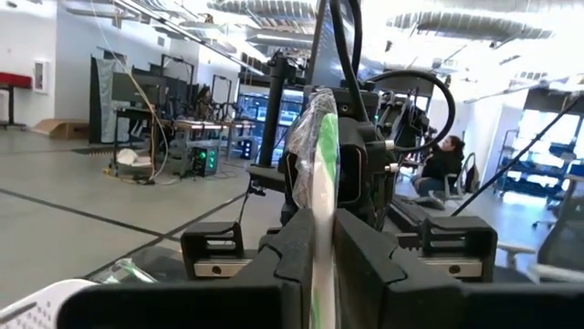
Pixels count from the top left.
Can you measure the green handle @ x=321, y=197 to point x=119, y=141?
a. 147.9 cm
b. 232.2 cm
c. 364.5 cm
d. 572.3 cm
d
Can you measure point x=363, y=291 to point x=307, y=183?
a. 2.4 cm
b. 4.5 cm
b
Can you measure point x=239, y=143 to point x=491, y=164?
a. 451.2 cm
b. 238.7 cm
a
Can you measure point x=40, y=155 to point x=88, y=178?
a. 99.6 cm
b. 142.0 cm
b
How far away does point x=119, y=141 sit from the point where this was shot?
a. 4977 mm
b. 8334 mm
a
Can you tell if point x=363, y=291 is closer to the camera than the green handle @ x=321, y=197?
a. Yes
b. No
a
